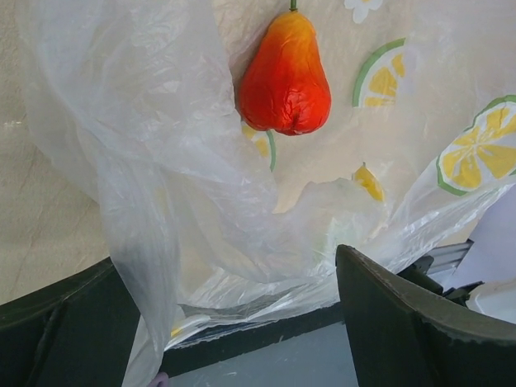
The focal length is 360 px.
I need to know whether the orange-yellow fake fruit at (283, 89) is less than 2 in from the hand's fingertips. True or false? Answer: false
